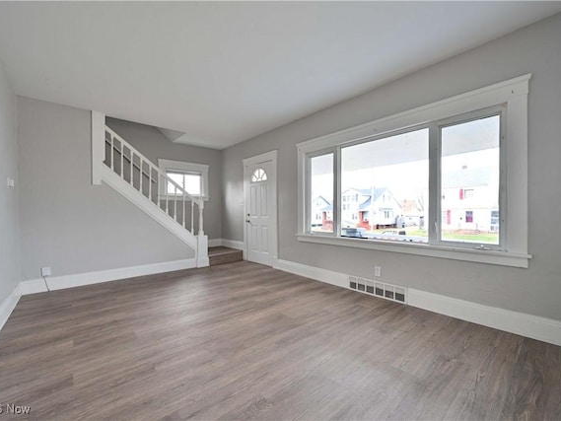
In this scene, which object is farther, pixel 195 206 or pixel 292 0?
pixel 195 206

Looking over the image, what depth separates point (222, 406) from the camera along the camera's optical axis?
1.52 m

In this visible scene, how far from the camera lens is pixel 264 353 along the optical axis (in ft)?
6.79

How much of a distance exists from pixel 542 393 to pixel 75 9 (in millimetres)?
4341

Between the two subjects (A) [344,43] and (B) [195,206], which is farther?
(B) [195,206]

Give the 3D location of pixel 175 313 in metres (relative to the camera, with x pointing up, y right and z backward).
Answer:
(-1.15, -1.17, -2.93)

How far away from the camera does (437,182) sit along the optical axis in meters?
2.82

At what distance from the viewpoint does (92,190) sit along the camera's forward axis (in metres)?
4.23

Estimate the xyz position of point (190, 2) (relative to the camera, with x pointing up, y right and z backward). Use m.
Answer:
(1.61, -0.69, -2.02)

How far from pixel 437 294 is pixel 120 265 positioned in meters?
4.75

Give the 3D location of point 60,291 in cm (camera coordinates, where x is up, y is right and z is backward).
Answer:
(-117, -316, -383)

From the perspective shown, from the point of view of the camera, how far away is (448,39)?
2376mm

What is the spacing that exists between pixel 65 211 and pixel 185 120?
2.34m

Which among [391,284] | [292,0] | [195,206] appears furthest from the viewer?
[195,206]

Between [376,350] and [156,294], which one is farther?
[156,294]

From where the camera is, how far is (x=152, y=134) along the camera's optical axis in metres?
5.90

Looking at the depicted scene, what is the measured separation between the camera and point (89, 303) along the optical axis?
331cm

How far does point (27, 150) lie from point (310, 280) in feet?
14.8

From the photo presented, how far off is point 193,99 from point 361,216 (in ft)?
9.76

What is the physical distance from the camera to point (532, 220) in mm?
2178

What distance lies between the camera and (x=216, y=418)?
143 cm

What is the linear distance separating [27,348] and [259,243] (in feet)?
12.2

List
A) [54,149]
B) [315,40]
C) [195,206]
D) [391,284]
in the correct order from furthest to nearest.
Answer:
[195,206]
[54,149]
[391,284]
[315,40]
